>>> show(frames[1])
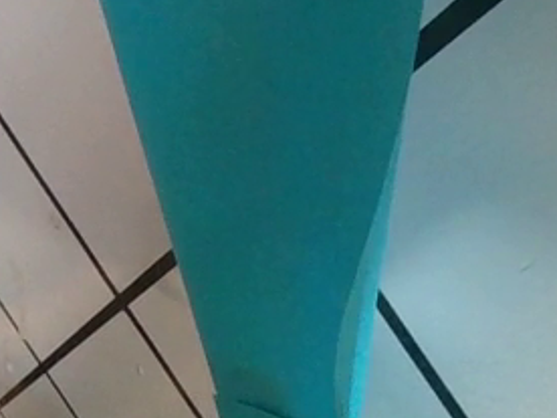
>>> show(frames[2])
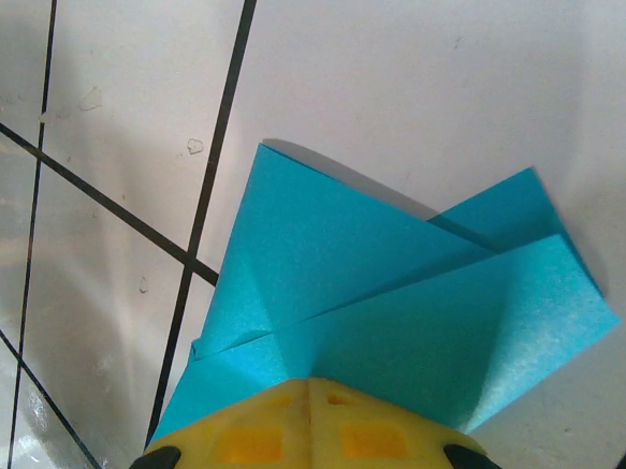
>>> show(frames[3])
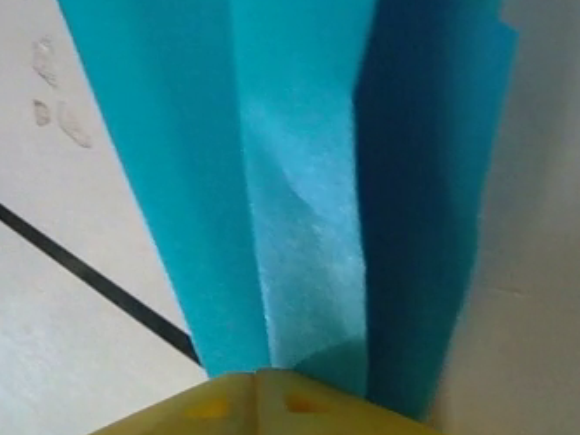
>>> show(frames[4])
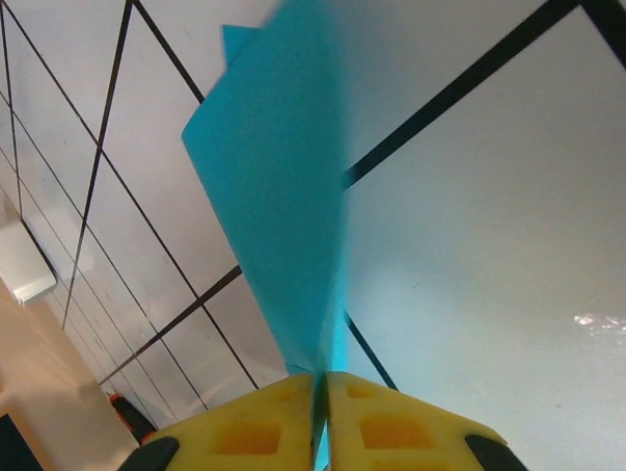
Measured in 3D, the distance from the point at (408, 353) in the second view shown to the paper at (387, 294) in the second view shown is 0.011 m.
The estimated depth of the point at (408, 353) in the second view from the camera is 0.076 m.
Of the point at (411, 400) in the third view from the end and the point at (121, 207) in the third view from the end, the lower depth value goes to the point at (411, 400) in the third view from the end.
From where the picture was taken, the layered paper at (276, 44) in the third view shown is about 0.080 m away.
